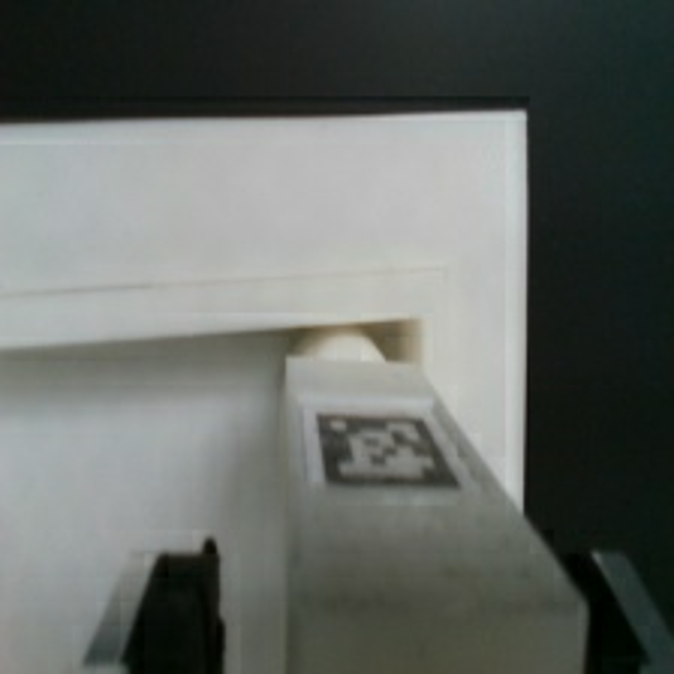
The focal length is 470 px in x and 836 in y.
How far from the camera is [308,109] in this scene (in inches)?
5.23

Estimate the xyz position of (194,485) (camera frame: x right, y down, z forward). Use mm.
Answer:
(-41, 24, 134)

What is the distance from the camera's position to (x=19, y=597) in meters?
0.130

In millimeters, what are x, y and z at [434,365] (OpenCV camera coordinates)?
(22, 5, 112)

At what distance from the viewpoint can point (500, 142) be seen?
0.111 metres

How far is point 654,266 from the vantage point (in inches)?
5.92

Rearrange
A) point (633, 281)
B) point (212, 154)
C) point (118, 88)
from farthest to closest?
point (633, 281)
point (118, 88)
point (212, 154)

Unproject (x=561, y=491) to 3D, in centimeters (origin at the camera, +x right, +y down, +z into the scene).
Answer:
(7.0, 2.9, 15.3)

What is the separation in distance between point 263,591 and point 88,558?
0.048m

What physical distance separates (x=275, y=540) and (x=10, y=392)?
73mm

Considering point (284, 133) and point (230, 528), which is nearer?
point (284, 133)

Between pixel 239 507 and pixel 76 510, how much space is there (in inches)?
1.71

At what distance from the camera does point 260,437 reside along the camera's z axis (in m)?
0.135

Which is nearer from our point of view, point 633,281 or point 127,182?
point 127,182

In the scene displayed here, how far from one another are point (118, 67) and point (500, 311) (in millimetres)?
104

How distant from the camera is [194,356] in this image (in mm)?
130

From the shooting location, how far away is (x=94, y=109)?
0.412 feet

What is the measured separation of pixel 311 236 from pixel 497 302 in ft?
0.148

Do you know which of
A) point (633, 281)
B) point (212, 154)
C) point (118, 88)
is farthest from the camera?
point (633, 281)

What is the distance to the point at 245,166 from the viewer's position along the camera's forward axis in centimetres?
10.3

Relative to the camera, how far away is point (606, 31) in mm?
141

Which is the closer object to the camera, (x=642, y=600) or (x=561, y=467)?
(x=642, y=600)

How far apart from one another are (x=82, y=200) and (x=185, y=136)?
22 millimetres
